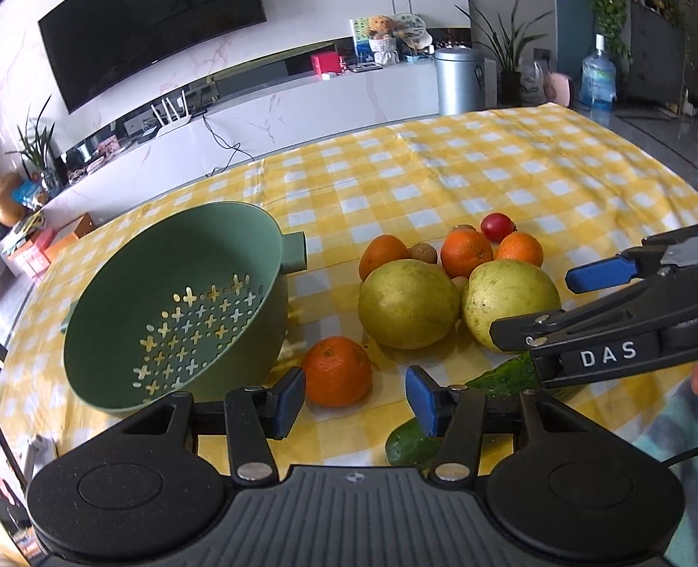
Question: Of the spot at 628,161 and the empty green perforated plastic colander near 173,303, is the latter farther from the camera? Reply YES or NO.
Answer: NO.

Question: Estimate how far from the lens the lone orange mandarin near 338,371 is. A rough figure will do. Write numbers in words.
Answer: Nineteen centimetres.

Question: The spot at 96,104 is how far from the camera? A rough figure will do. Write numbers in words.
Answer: One hundred thirty centimetres.

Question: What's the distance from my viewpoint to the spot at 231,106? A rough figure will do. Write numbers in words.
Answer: One hundred forty-two centimetres.

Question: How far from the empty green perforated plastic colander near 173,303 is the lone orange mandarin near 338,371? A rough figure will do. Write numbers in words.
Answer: Twenty centimetres.

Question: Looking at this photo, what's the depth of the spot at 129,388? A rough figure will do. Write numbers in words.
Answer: Twenty-three centimetres.

